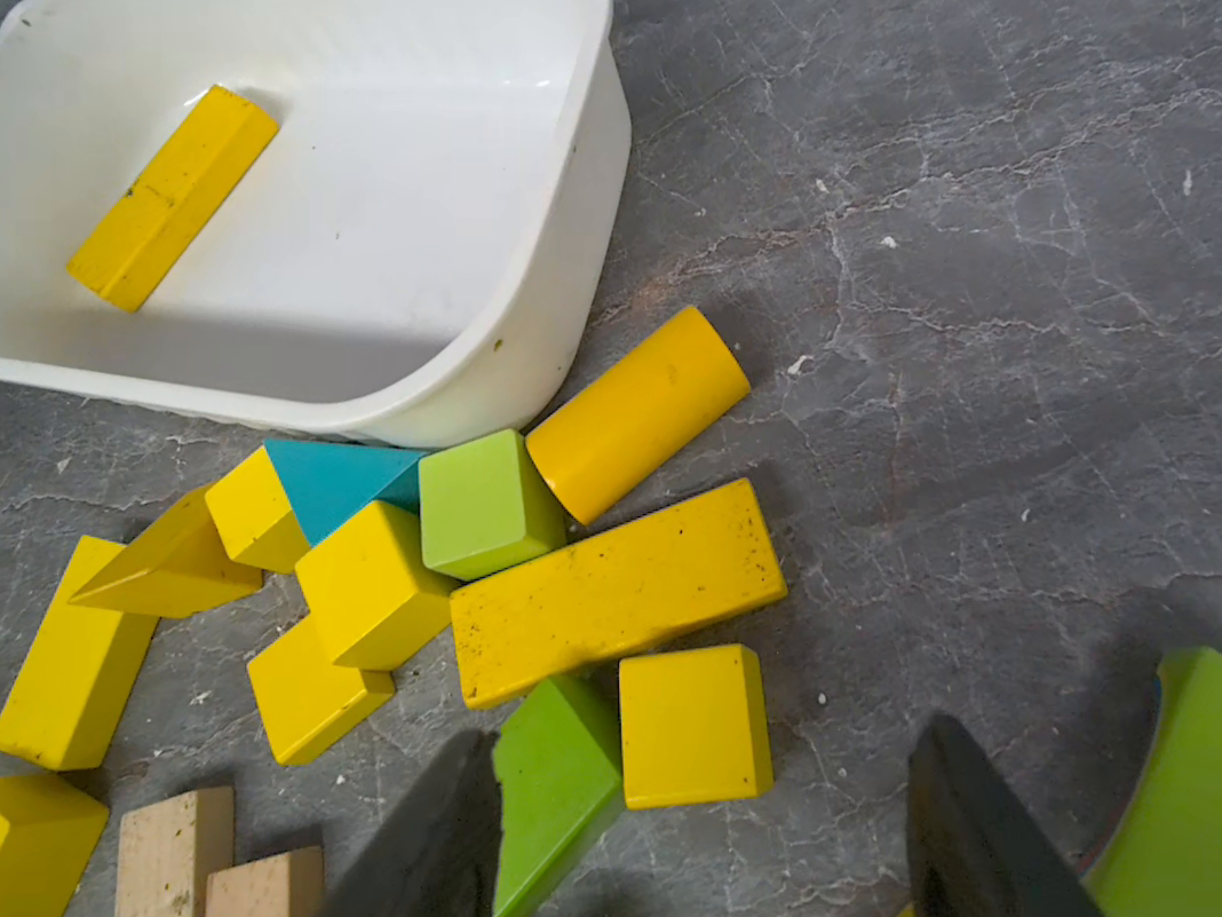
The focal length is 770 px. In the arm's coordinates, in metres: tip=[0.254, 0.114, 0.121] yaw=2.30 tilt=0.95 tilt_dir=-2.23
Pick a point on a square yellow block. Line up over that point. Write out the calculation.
Square yellow block: pixel (691, 725)
Spot straight below the gripper: (803, 778)
Gap right in the picture ≈ -0.021 m
Gap up in the picture ≈ 0.009 m
Picture right, in the arm's axes = (cos(yaw), sin(yaw)) = (cos(2.30), sin(2.30)) = (-0.666, 0.746)
Picture up, in the arm's axes = (-sin(yaw), cos(yaw)) = (-0.746, -0.666)
Move = gap right * picture right + gap up * picture up = -0.021 * (-0.666, 0.746) + 0.009 * (-0.746, -0.666) = (0.007, -0.022) m
Target = tip + move = (0.254, 0.114) + (0.007, -0.022) = (0.261, 0.092) m
Length of the move = sqrt(0.007^2 + (-0.022)^2) = 0.023 m
Lined up already (within 0.02 m)? 0.023 >= 0.02, so no
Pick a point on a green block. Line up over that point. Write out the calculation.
Green block: pixel (554, 782)
Spot straight below the gripper: (803, 778)
Gap right in the picture ≈ -0.054 m
Gap up in the picture ≈ -0.002 m
Picture right, in the arm's axes = (cos(yaw), sin(yaw)) = (cos(2.30), sin(2.30)) = (-0.666, 0.746)
Picture up, in the arm's axes = (-sin(yaw), cos(yaw)) = (-0.746, -0.666)
Move = gap right * picture right + gap up * picture up = -0.054 * (-0.666, 0.746) + (-0.002) * (-0.746, -0.666) = (0.037, -0.039) m
Target = tip + move = (0.254, 0.114) + (0.037, -0.039) = (0.291, 0.075) m
Length of the move = sqrt(0.037^2 + (-0.039)^2) = 0.054 m
Lined up already (within 0.02 m)? 0.054 >= 0.02, so no
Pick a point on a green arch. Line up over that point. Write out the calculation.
Green arch: pixel (1217, 828)
Spot straight below the gripper: (803, 778)
Gap right in the picture ≈ 0.082 m
Gap up in the picture ≈ -0.007 m
Picture right, in the arm's axes = (cos(yaw), sin(yaw)) = (cos(2.30), sin(2.30)) = (-0.666, 0.746)
Picture up, in the arm's axes = (-sin(yaw), cos(yaw)) = (-0.746, -0.666)
Move = gap right * picture right + gap up * picture up = 0.082 * (-0.666, 0.746) + (-0.007) * (-0.746, -0.666) = (-0.049, 0.066) m
Target = tip + move = (0.254, 0.114) + (-0.049, 0.066) = (0.205, 0.180) m
Length of the move = sqrt((-0.049)^2 + 0.066^2) = 0.082 m
Lined up already (within 0.02 m)? 0.082 >= 0.02, so no
